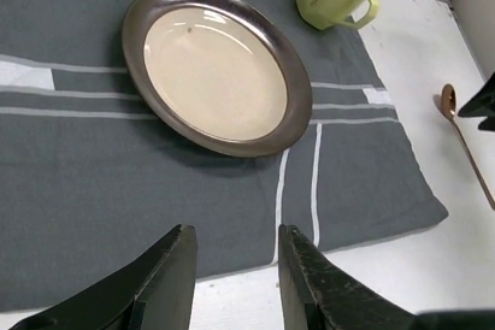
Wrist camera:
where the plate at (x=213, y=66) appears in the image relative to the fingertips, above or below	above
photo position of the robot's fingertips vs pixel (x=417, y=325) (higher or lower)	higher
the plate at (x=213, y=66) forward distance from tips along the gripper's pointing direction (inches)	13.5
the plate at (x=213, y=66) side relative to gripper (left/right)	left
